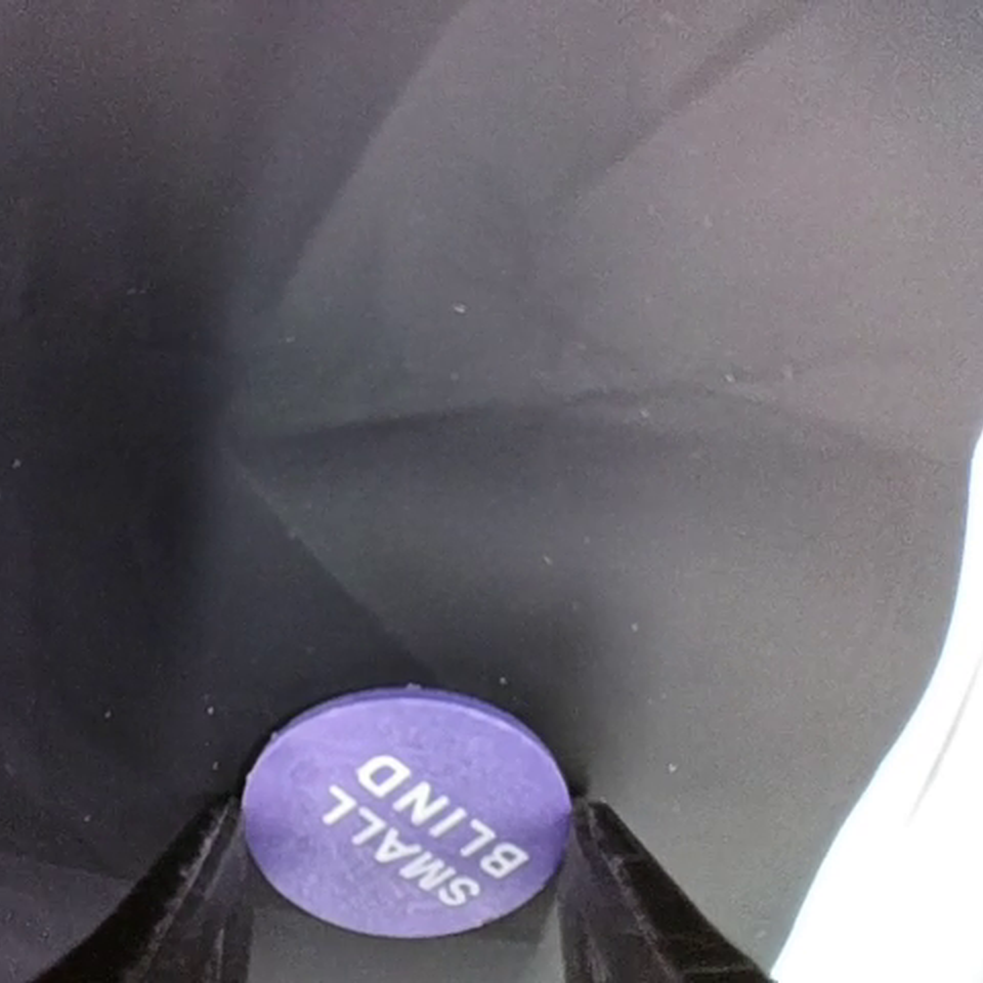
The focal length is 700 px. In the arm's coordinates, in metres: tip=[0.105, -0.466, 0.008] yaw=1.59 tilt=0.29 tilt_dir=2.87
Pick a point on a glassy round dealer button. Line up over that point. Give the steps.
Glassy round dealer button: at (406, 809)
Spot straight below the gripper: (406, 835)
Error right in the image ≈ 0.000 m
Error up in the image ≈ 0.008 m
Image right, in the arm's axes = (cos(yaw), sin(yaw)) = (cos(1.59), sin(1.59)) = (-0.019, 1.000)
Image up, in the arm's axes = (-sin(yaw), cos(yaw)) = (-1.000, -0.019)
Move = error right · image right + error up · image up = 0.000 · (-0.019, 1.000) + 0.008 · (-1.000, -0.019) = (-0.008, 0.000) m
Goal = tip + move = (0.105, -0.466) + (-0.008, 0.000) = (0.097, -0.466) m
Distance to move = √((-0.008)² + 0.000²) = 0.008 m
Lined up before the move (within 0.02 m)? 0.008 < 0.02, so yes
